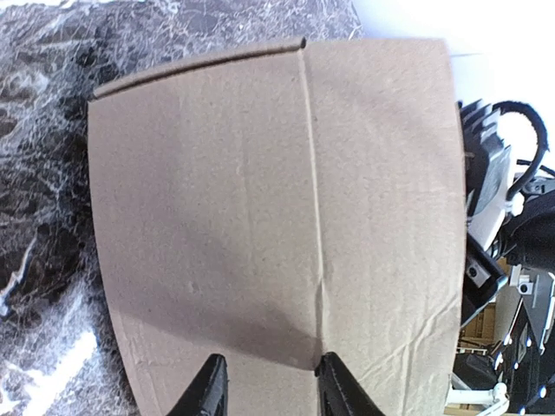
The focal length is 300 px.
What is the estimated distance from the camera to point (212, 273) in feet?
0.316

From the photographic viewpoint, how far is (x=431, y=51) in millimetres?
78

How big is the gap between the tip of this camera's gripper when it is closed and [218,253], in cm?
4.4

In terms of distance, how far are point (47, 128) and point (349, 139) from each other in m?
0.130

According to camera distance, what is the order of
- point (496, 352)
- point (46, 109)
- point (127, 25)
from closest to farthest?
point (46, 109) < point (127, 25) < point (496, 352)

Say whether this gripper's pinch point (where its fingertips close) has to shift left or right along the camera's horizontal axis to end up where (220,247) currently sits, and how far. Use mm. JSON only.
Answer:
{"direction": "left", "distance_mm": 18}

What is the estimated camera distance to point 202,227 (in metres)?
0.095

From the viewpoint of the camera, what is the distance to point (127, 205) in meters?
0.101

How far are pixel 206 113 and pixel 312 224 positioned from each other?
4.8 centimetres

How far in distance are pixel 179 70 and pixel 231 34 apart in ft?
0.459

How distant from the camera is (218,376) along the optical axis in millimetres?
78

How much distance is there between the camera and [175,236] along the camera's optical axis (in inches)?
3.85

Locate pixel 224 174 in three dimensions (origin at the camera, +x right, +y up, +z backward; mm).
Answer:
(-14, 11, -91)

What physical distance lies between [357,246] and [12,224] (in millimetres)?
139

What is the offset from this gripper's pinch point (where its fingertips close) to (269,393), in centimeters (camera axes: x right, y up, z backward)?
(-0.3, -1.5, -0.4)

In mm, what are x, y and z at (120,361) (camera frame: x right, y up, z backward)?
(-81, -83, -133)

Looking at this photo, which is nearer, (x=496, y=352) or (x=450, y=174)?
(x=450, y=174)

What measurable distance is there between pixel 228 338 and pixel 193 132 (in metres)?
0.071

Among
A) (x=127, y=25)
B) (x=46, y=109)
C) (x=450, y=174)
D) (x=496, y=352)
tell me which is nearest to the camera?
(x=450, y=174)

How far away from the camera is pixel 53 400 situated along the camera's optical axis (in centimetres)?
9.9

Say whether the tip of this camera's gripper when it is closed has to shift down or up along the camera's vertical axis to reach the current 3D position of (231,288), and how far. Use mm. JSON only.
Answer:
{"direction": "up", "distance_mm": 28}

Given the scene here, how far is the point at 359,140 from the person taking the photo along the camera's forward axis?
0.276 ft

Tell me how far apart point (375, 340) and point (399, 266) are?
26 mm

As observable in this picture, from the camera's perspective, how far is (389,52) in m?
0.080

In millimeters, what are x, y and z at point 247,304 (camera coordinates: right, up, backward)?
(-7, -31, -95)

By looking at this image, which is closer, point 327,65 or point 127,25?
point 327,65

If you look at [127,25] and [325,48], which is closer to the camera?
[325,48]
